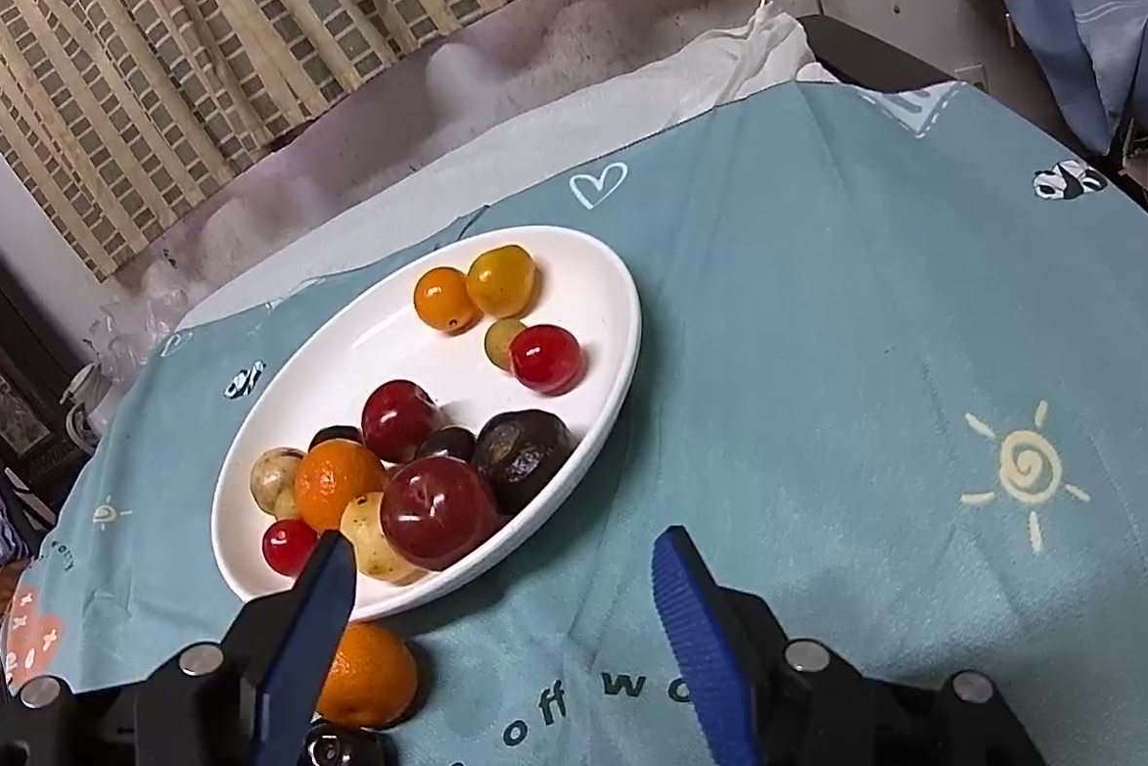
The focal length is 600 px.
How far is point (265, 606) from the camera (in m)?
0.088
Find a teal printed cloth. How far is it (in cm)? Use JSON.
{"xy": [953, 412], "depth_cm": 15.1}
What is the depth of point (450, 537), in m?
0.199
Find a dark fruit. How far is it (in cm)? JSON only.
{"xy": [436, 509], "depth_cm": 20.0}
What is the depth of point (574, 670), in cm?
17.9
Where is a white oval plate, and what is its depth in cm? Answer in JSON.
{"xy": [377, 342], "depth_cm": 39.0}
